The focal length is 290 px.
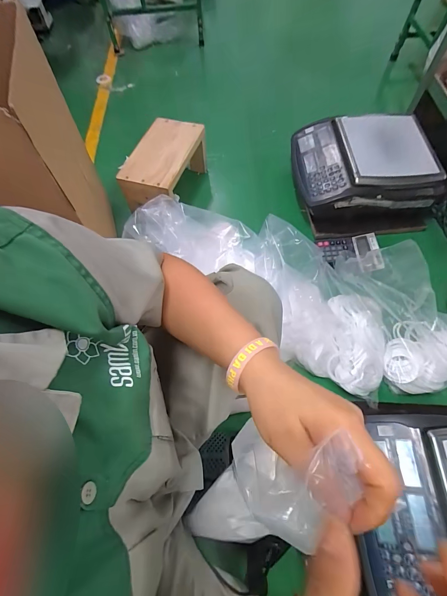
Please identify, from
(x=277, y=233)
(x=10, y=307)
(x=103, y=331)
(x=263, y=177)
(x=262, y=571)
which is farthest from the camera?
(x=263, y=177)

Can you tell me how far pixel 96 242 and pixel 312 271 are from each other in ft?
1.78

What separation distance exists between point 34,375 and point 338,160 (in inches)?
38.36

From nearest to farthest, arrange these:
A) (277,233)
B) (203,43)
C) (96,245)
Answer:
(96,245) → (277,233) → (203,43)

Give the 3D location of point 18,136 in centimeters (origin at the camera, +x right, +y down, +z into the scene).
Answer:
(-31.0, -23.8, 44.4)

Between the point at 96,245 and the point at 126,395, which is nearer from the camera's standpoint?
the point at 126,395

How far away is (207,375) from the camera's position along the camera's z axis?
1.223 ft

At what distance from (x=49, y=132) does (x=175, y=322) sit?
634 millimetres

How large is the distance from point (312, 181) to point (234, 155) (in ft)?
1.62

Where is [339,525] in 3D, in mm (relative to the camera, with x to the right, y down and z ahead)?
(56, 112, 134)

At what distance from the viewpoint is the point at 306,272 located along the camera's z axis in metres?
0.69

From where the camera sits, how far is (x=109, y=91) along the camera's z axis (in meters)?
1.40

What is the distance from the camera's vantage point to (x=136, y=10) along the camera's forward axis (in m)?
1.47

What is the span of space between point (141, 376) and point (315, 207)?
0.80 meters

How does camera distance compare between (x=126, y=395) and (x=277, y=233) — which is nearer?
(x=126, y=395)

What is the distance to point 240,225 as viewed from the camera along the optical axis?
2.543 feet

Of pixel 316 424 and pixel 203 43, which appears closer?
pixel 316 424

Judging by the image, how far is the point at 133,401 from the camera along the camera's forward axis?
0.22m

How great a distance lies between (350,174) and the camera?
2.789 ft

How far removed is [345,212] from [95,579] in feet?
3.16

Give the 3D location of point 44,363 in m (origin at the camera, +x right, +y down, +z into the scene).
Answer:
(-0.097, 0.036, 0.150)

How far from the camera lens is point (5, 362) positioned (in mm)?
137

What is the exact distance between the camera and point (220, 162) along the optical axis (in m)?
1.27
